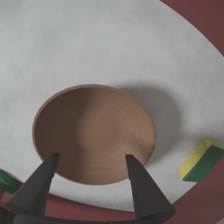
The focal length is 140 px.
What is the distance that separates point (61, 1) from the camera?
12.2 centimetres

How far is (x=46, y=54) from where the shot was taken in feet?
0.49

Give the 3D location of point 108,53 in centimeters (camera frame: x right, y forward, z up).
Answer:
(-0.4, 15.4, 6.8)

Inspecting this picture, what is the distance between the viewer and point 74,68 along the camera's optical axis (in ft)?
0.52

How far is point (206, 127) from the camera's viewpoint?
0.698ft

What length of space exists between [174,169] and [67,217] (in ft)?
1.10

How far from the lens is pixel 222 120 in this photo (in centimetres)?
21.0

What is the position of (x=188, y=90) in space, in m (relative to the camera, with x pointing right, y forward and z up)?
(0.110, 0.181, 0.031)

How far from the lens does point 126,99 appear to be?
15.1cm

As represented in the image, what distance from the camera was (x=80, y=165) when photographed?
20.2cm

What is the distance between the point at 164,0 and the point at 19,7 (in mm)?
182

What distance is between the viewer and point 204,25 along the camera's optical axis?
0.14m

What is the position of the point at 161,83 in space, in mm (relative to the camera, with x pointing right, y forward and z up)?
(64, 175, 37)

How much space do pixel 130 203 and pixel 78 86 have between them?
12.23 inches

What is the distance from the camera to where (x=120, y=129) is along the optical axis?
194 mm
